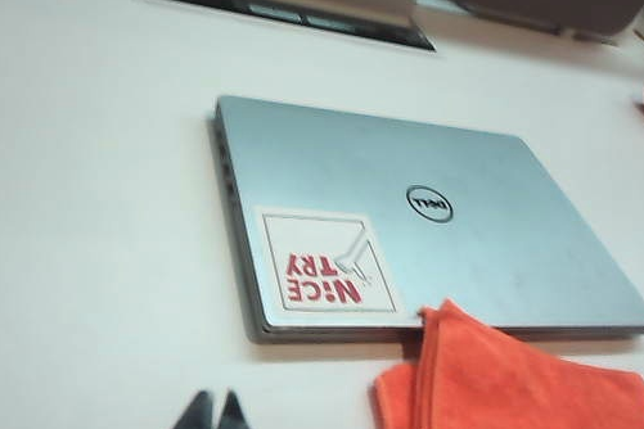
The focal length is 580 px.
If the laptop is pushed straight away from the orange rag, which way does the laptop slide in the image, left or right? left
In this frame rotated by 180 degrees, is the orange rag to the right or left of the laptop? left
